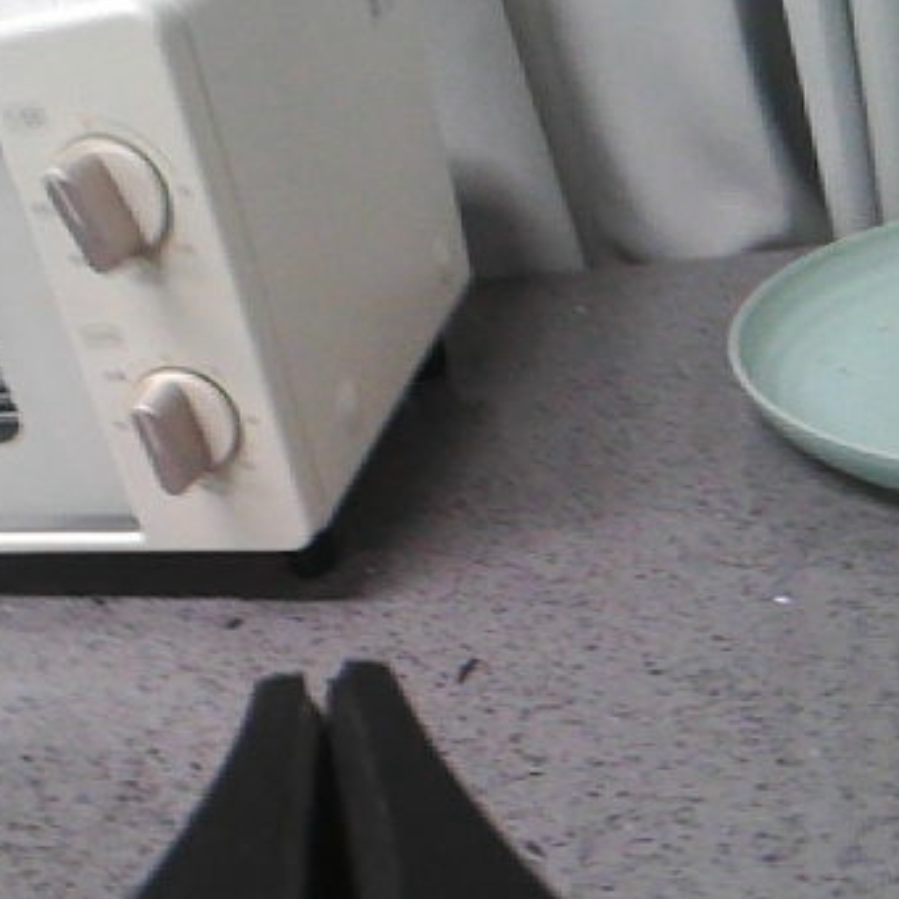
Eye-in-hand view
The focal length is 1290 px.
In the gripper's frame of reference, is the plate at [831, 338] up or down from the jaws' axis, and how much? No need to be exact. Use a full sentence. In the gripper's own frame, the vertical correction needed to align with the plate at [831, 338] is 77 millimeters down.
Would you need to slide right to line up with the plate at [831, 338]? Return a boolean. True
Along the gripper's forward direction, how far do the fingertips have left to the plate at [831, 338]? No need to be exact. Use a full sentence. Measured along the approach axis, the fingertips are short of the plate at [831, 338] by 376 millimeters.
